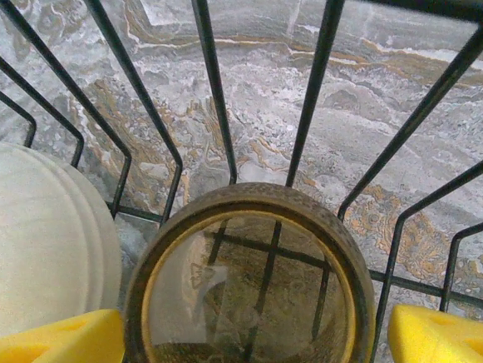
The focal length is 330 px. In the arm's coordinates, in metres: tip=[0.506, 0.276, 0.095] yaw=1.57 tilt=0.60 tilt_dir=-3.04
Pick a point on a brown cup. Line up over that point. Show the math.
Brown cup: pixel (250, 282)
Going straight down, the gripper lands at: (266, 292)
Gap right in the image ~ -0.008 m
Gap up in the image ~ 0.005 m
Image right, in the arm's axes = (cos(yaw), sin(yaw)) = (cos(1.57), sin(1.57)) = (0.001, 1.000)
Image up, in the arm's axes = (-sin(yaw), cos(yaw)) = (-1.000, 0.001)
Move = gap right * image right + gap up * image up = -0.008 * (0.001, 1.000) + 0.005 * (-1.000, 0.001) = (-0.005, -0.008) m
Goal = tip + move = (0.506, 0.276) + (-0.005, -0.008) = (0.501, 0.268) m
Length of the move = sqrt((-0.005)**2 + (-0.008)**2) = 0.009 m
Already lined up (within 0.02 m)? 0.009 < 0.02, so yes
